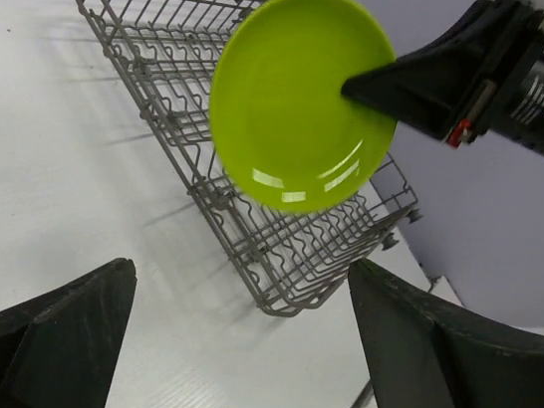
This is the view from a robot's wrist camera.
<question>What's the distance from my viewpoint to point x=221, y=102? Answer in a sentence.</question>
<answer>In this image, the depth of point x=221, y=102 is roughly 26.8 centimeters.</answer>
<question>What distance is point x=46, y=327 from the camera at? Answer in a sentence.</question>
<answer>Point x=46, y=327 lies at roughly 8.0 centimeters from the camera.</answer>
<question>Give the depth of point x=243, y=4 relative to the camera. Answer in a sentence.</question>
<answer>In camera coordinates, point x=243, y=4 has a depth of 71.4 centimeters.</answer>
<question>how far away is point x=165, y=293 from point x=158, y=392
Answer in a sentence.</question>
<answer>The distance of point x=158, y=392 from point x=165, y=293 is about 9.6 centimeters.</answer>
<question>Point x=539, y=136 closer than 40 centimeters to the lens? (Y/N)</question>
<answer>Y</answer>
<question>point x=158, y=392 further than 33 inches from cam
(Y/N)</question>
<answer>N</answer>
